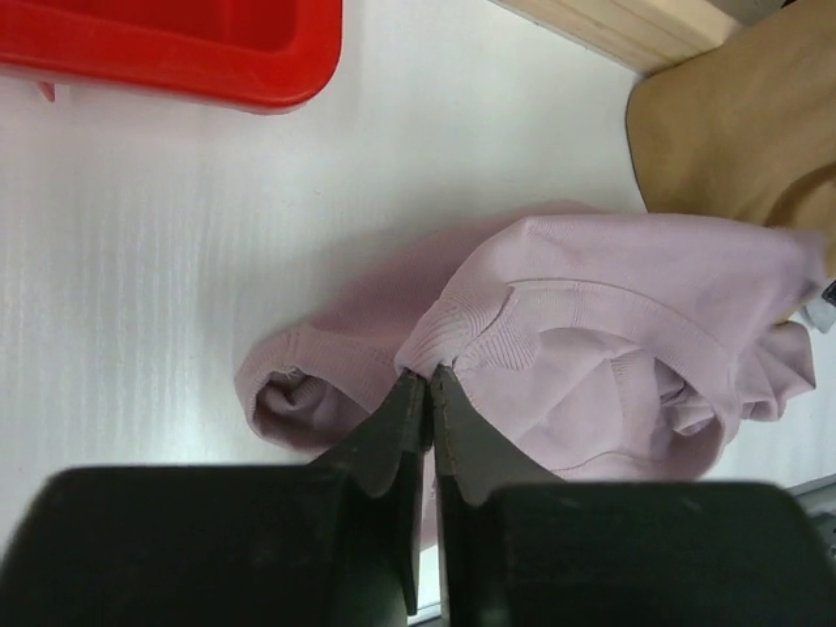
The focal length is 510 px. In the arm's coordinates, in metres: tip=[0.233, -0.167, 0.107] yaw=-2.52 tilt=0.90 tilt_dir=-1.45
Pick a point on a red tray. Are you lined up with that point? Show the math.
Red tray: pixel (254, 55)
Spot straight below the gripper: (360, 352)
Offset right in the image ≈ -0.043 m
Offset up in the image ≈ 0.087 m
Image right, in the arm's axes = (cos(yaw), sin(yaw)) = (cos(-2.52), sin(-2.52)) = (-0.813, -0.582)
Image up, in the arm's axes = (-sin(yaw), cos(yaw)) = (0.582, -0.813)
Move = offset right * image right + offset up * image up = -0.043 * (-0.813, -0.582) + 0.087 * (0.582, -0.813) = (0.086, -0.046) m
Target = tip + move = (0.233, -0.167) + (0.086, -0.046) = (0.319, -0.213) m
Distance to move = sqrt(0.086^2 + (-0.046)^2) = 0.098 m
Lined up (within 0.02 m)? 0.098 >= 0.02, so no
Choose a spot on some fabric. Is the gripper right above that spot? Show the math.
Fabric: pixel (733, 129)
Spot straight below the gripper: (360, 352)
Offset right in the image ≈ 0.225 m
Offset up in the image ≈ 0.105 m
Image right, in the arm's axes = (cos(yaw), sin(yaw)) = (cos(-2.52), sin(-2.52)) = (-0.813, -0.582)
Image up, in the arm's axes = (-sin(yaw), cos(yaw)) = (0.582, -0.813)
Move = offset right * image right + offset up * image up = 0.225 * (-0.813, -0.582) + 0.105 * (0.582, -0.813) = (-0.122, -0.216) m
Target = tip + move = (0.233, -0.167) + (-0.122, -0.216) = (0.111, -0.383) m
Distance to move = sqrt((-0.122)^2 + (-0.216)^2) = 0.248 m
Lined up (within 0.02 m)? 0.248 >= 0.02, so no
